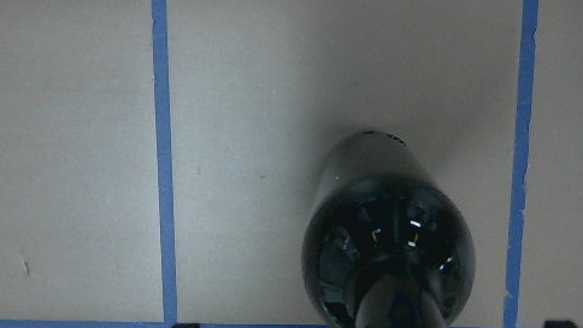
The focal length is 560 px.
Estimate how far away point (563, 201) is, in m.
0.377
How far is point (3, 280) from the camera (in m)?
0.400
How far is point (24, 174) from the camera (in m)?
0.386
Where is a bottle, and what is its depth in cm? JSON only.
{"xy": [387, 247], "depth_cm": 20.6}
